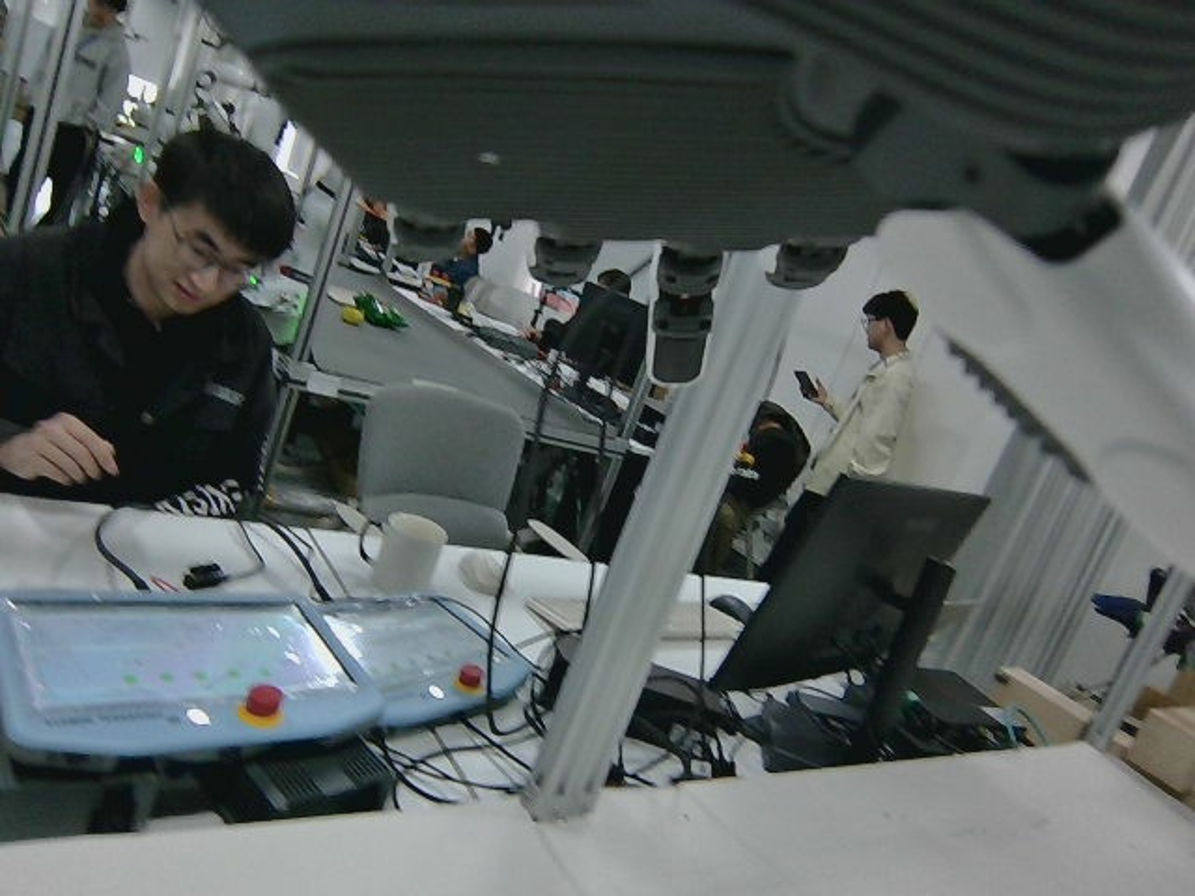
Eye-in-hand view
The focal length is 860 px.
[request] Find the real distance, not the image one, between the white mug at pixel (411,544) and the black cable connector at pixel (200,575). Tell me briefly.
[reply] Close to 0.268 metres.
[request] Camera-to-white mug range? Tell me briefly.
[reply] About 1.169 metres.
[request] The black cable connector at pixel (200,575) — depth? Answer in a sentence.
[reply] That's 1.002 metres.
